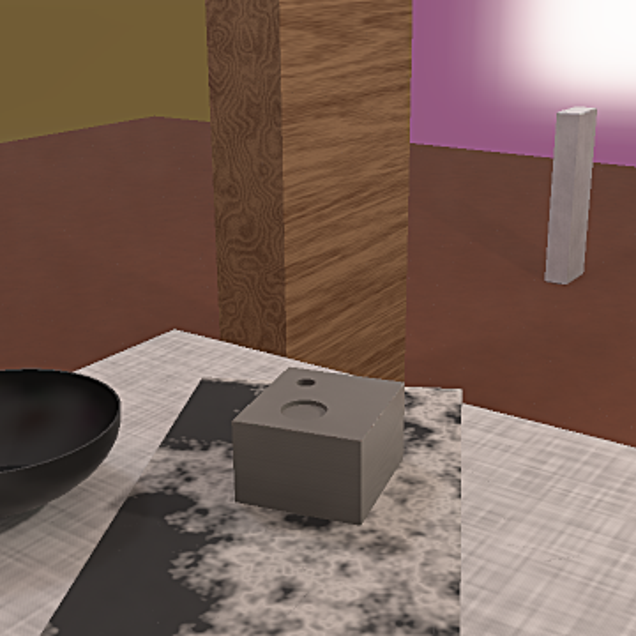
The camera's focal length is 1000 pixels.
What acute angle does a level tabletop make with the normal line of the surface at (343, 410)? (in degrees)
90
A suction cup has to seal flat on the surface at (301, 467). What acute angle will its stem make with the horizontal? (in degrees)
0
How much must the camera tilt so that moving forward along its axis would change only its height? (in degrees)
70
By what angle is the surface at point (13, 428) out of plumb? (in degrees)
51
